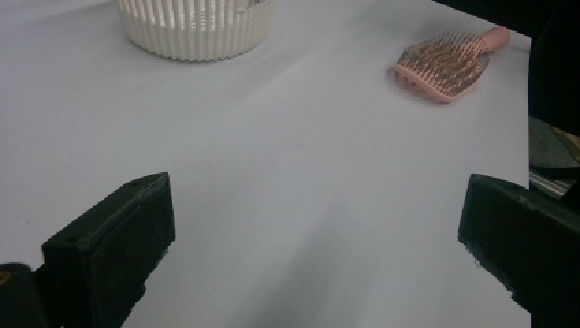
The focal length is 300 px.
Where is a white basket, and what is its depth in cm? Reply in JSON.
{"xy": [222, 25], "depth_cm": 24.5}
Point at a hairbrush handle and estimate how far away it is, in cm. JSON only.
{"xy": [495, 37], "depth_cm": 38.1}
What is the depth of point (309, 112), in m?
0.253
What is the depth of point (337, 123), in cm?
24.9
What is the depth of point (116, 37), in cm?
27.2
